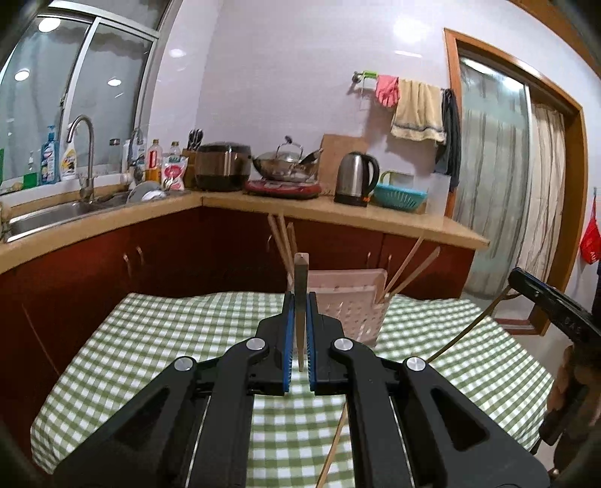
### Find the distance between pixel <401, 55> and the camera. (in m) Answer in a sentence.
Pixel <401, 55> lies at roughly 0.954 metres from the camera.

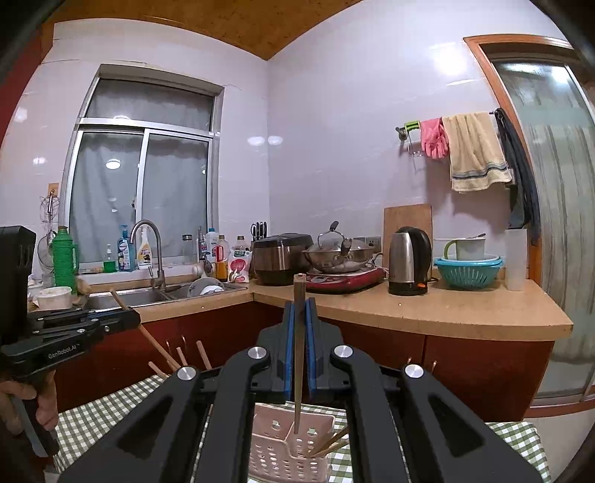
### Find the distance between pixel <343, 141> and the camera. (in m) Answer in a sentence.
Pixel <343, 141> lies at roughly 1.271 metres from the camera.

